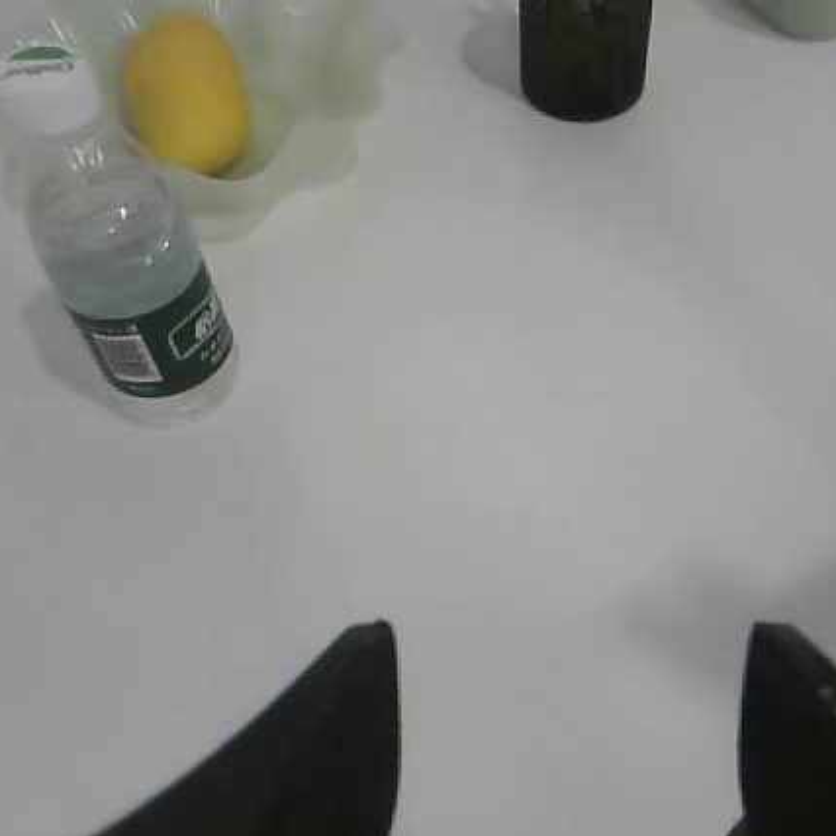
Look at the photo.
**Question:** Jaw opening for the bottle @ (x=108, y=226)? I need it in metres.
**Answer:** To grasp the bottle @ (x=108, y=226), the gripper must open about 0.056 m.

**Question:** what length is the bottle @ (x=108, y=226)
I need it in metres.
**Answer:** Measured end to end, the bottle @ (x=108, y=226) is approximately 0.169 m.

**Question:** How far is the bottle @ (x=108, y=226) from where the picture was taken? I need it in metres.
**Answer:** The depth of the bottle @ (x=108, y=226) is 0.369 m.

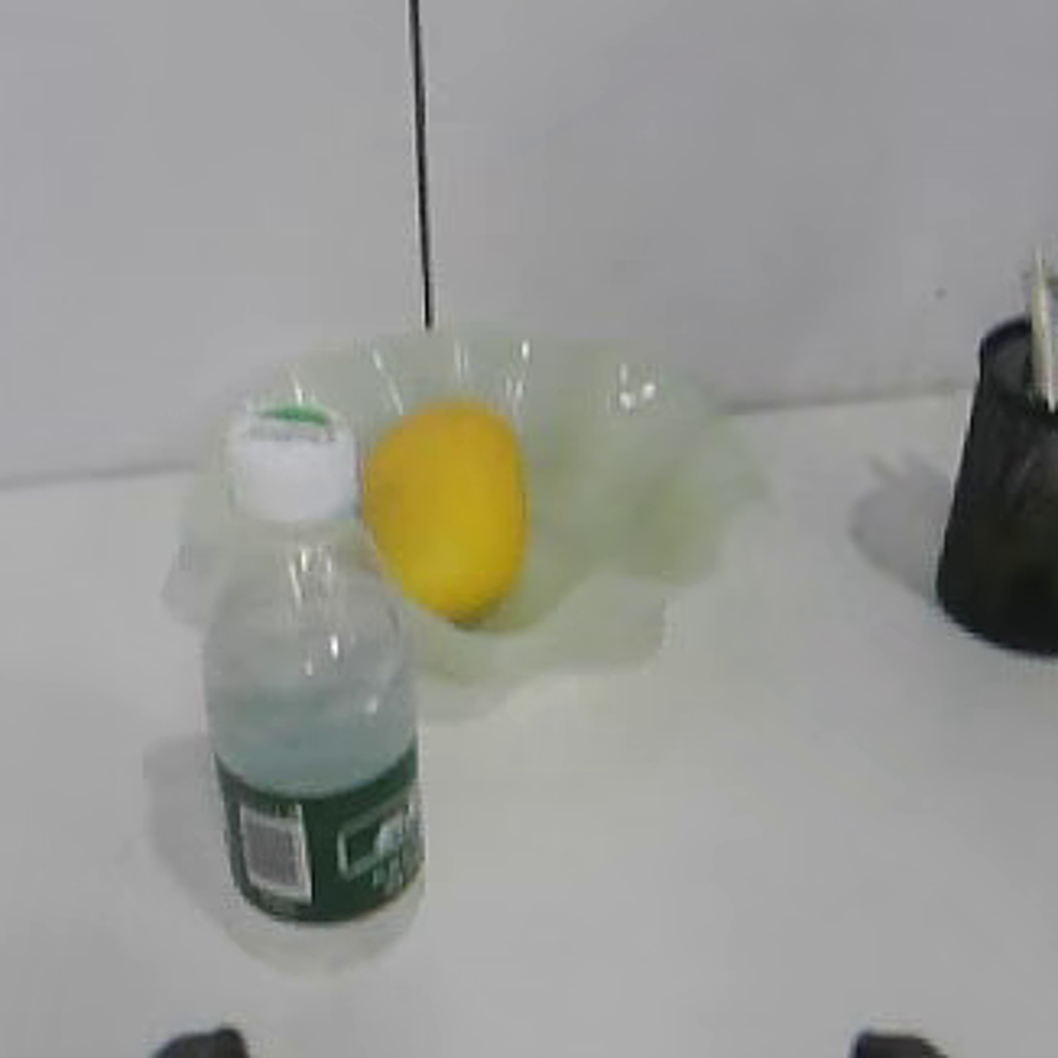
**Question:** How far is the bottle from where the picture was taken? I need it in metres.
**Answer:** The depth of the bottle is 0.424 m.

